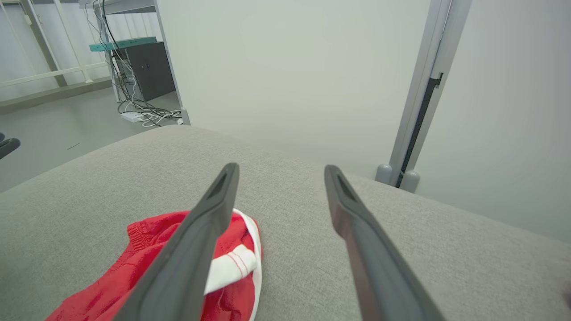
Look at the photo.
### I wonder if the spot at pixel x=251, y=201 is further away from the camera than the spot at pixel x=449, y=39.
No.

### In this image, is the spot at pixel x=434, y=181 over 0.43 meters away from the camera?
Yes.

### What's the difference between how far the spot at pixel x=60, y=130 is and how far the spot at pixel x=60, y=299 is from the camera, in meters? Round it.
1.34

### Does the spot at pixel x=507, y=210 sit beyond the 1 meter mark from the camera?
No.

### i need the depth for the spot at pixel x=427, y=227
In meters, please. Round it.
0.28

